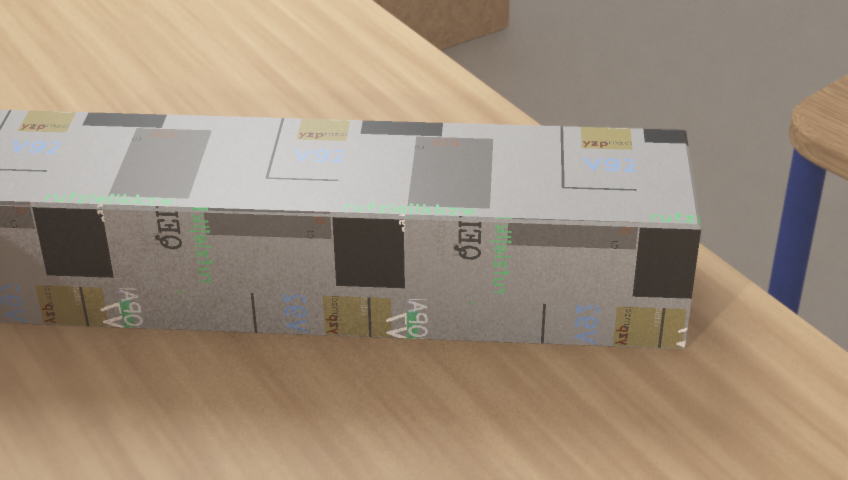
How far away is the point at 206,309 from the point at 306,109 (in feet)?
0.335

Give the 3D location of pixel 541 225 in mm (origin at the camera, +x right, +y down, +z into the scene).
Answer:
(26, -3, 310)

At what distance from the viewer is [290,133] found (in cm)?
33.8

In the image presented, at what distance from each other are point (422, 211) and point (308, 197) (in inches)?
1.03

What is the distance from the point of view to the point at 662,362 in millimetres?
326

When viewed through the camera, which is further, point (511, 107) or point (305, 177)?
point (511, 107)

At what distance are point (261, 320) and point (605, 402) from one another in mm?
82

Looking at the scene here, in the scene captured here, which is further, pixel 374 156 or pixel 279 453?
pixel 374 156

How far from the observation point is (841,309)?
1.624 metres

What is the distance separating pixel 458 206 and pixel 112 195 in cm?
7.8

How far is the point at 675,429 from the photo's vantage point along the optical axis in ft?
1.012

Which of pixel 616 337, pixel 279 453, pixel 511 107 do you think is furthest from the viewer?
pixel 511 107

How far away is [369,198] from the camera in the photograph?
1.037 ft

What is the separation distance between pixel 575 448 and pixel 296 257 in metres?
0.076

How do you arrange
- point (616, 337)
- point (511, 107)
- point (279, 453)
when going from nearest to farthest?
point (279, 453) → point (616, 337) → point (511, 107)

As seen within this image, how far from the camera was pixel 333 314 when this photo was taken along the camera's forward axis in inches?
12.96

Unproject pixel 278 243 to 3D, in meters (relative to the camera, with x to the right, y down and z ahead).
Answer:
(-0.033, 0.001, 0.317)

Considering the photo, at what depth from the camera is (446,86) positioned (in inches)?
16.75

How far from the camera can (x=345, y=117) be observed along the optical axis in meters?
0.412

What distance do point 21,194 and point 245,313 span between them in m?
0.058

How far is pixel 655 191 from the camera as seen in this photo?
318mm

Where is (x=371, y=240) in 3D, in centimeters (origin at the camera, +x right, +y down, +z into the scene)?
(-1.2, 0.0, 31.5)
